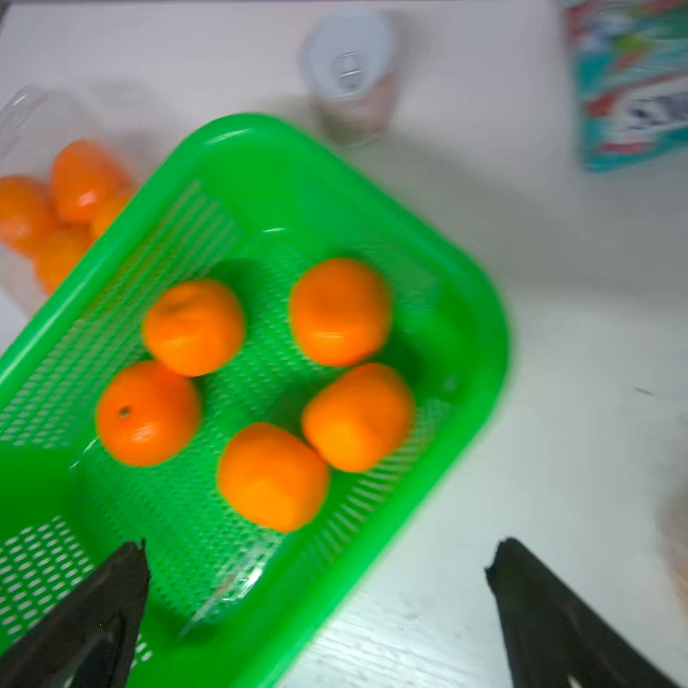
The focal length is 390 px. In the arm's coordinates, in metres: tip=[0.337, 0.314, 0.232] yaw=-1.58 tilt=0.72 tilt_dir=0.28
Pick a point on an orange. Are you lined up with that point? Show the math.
Orange: at (273, 474)
Spot straight below the gripper: (379, 487)
Error right in the image ≈ -0.068 m
Error up in the image ≈ 0.003 m
Image right, in the arm's axes = (cos(yaw), sin(yaw)) = (cos(-1.58), sin(-1.58)) = (-0.009, -1.000)
Image up, in the arm's axes = (-sin(yaw), cos(yaw)) = (1.000, -0.009)
Move = error right × image right + error up × image up = -0.068 × (-0.009, -1.000) + 0.003 × (1.000, -0.009) = (0.004, 0.068) m
Goal = tip + move = (0.337, 0.314) + (0.004, 0.068) = (0.341, 0.382) m
Length of the move = √(0.004² + 0.068²) = 0.068 m
Lined up (within 0.02 m)? 0.068 ≥ 0.02, so no
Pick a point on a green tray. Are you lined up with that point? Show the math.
Green tray: at (253, 204)
Spot straight below the gripper: (379, 487)
Error right in the image ≈ -0.104 m
Error up in the image ≈ 0.202 m
Image right, in the arm's axes = (cos(yaw), sin(yaw)) = (cos(-1.58), sin(-1.58)) = (-0.009, -1.000)
Image up, in the arm's axes = (-sin(yaw), cos(yaw)) = (1.000, -0.009)
Move = error right × image right + error up × image up = -0.104 × (-0.009, -1.000) + 0.202 × (1.000, -0.009) = (0.203, 0.102) m
Goal = tip + move = (0.337, 0.314) + (0.203, 0.102) = (0.540, 0.416) m
Length of the move = √(0.203² + 0.102²) = 0.227 m
Lined up (within 0.02 m)? 0.227 ≥ 0.02, so no
